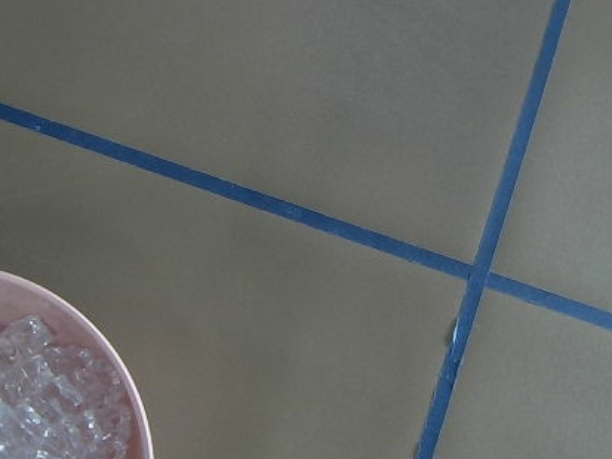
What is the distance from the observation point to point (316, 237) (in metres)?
0.427

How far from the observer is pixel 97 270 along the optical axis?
41.9cm

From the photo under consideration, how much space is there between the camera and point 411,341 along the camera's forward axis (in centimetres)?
41.8

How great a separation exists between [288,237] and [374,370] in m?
0.097

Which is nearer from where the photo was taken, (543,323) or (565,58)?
(543,323)

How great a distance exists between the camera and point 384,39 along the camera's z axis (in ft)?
1.479

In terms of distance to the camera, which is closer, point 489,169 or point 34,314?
point 34,314

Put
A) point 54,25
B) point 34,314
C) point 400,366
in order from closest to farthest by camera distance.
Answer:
point 34,314 < point 400,366 < point 54,25

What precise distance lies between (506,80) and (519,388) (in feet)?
0.649

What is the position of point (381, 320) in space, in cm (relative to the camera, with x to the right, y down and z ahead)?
(4.6, 5.6, 41.9)

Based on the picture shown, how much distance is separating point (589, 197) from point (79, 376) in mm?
326

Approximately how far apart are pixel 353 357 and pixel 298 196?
0.106 meters

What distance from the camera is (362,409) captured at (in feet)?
1.345

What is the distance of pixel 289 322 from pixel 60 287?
141 millimetres

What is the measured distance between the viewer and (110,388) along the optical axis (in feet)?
1.207

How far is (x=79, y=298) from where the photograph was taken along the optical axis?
416 mm

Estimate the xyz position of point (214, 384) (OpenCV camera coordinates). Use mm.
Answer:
(-55, 93, 410)

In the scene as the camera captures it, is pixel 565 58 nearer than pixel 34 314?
No

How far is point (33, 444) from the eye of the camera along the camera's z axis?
357 millimetres

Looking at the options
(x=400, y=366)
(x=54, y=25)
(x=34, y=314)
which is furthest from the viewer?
(x=54, y=25)

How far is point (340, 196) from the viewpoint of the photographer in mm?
432

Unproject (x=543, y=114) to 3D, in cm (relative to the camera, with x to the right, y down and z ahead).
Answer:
(15.5, -7.5, 44.5)

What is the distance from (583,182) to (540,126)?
1.79 inches
